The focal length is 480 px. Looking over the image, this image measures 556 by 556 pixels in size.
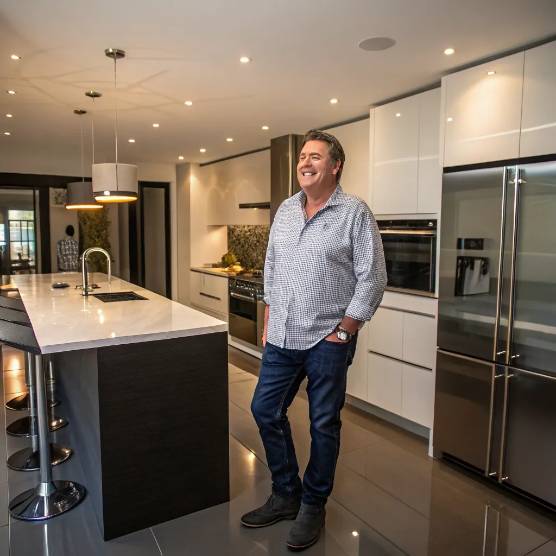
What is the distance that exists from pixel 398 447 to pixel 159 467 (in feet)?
5.33

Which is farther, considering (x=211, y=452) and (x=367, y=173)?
(x=367, y=173)

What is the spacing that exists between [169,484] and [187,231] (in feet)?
17.0

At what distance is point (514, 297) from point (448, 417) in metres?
0.85

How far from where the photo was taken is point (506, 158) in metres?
2.54

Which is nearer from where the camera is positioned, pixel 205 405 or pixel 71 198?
pixel 205 405

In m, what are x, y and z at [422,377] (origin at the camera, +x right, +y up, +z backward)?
(0.95, -0.65, -3.17)

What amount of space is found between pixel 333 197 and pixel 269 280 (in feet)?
1.72

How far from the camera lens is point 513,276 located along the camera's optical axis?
2.50 m

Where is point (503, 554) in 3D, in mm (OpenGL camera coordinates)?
(959, -1179, -2047)

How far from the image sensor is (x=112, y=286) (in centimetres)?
391

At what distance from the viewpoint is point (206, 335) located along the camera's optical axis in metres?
2.24

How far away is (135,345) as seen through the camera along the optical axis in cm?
205

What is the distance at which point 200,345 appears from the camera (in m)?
2.22

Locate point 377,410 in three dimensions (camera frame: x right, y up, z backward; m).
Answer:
(0.75, -1.00, -3.64)

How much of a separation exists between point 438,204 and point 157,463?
2236 mm

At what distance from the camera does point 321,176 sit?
6.54 feet

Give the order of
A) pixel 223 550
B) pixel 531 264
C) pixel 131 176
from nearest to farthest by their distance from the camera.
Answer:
pixel 223 550 < pixel 531 264 < pixel 131 176

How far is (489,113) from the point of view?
262 cm

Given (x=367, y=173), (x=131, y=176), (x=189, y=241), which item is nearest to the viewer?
(x=131, y=176)

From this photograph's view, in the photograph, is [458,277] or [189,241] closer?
[458,277]

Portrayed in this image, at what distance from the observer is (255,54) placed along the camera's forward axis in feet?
8.88

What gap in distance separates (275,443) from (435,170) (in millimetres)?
2012
